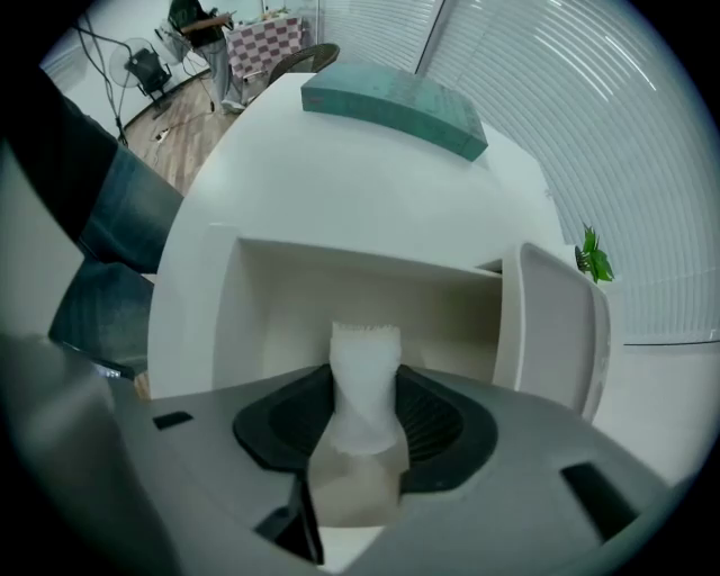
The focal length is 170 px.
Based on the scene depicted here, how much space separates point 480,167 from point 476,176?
0.113 feet

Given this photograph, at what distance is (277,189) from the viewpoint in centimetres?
13.4

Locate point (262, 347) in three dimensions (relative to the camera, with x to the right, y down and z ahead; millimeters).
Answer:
(-71, 43, 106)

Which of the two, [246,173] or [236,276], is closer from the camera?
[236,276]

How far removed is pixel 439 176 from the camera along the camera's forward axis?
0.558 ft

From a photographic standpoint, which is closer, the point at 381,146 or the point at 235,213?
the point at 235,213

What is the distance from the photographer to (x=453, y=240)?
0.15 meters

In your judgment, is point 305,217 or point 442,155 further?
point 442,155

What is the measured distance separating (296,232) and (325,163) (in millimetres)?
83

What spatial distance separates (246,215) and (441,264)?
156 mm

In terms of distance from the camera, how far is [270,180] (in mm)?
134

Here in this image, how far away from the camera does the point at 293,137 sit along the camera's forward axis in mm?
148

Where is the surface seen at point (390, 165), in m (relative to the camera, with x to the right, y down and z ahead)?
(0.030, -0.130, 0.160)

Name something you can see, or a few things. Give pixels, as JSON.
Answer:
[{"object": "white crinkle-edged packet", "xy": [363, 366]}]

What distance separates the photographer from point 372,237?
139 millimetres

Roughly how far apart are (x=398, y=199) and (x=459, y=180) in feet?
0.33

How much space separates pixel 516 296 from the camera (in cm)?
6.5

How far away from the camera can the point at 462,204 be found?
0.17 m
